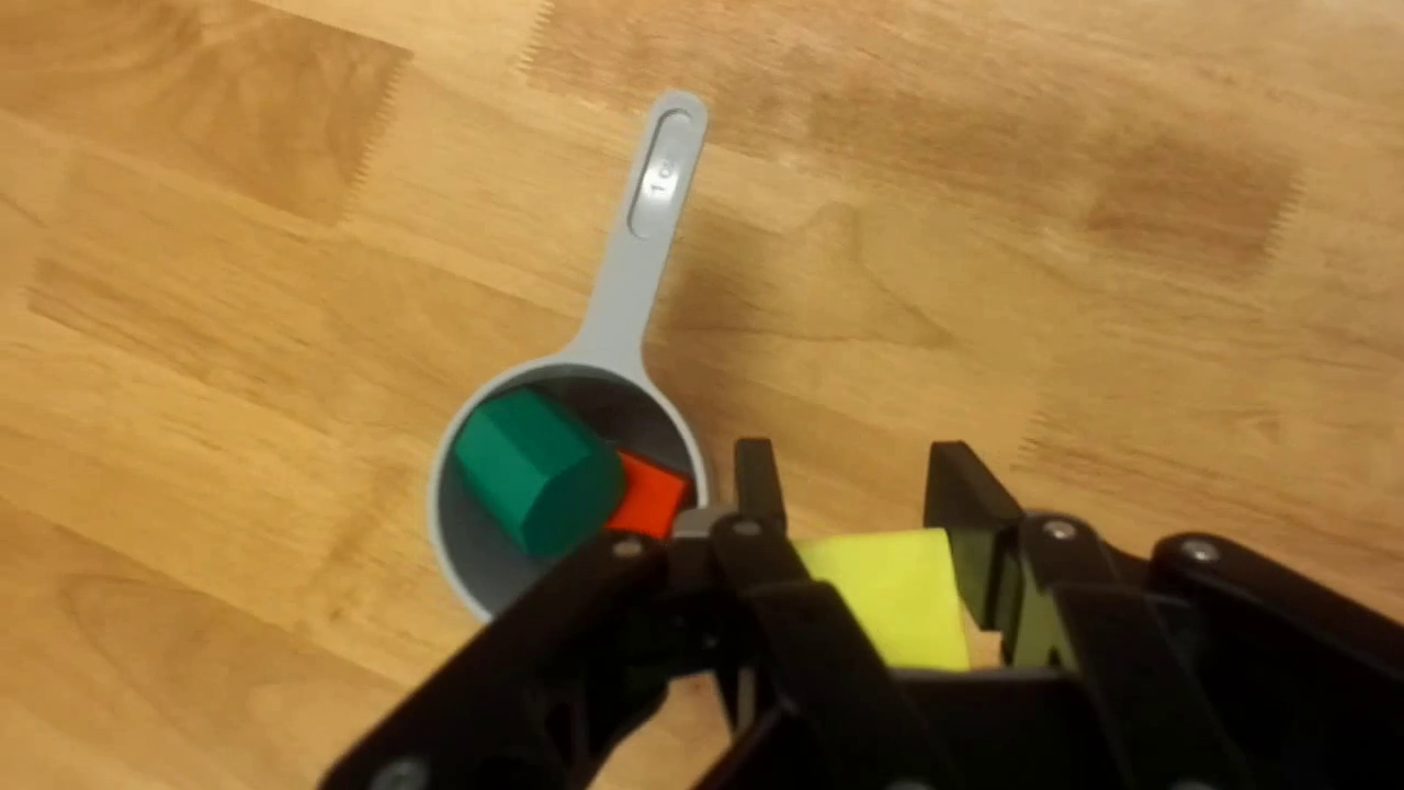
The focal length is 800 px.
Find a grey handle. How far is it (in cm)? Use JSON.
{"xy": [607, 343], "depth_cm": 23.6}
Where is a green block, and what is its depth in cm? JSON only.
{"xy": [543, 473], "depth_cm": 22.6}
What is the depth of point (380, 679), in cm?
30.6
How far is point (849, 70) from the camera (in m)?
0.289
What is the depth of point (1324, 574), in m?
0.254
